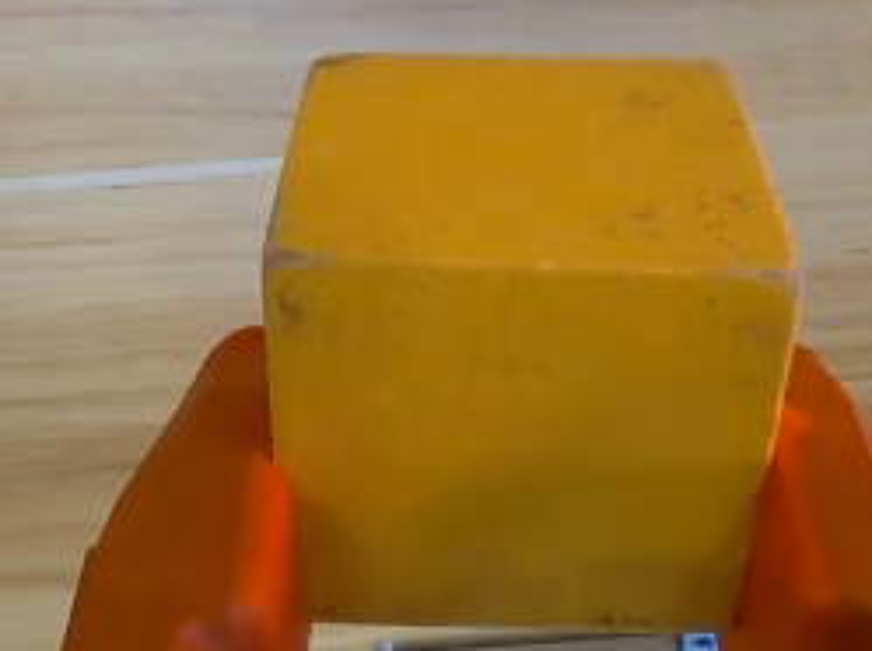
The small matte yellow cube is approximately four centimetres in width.
The z-distance from the camera to the small matte yellow cube is eleven centimetres.
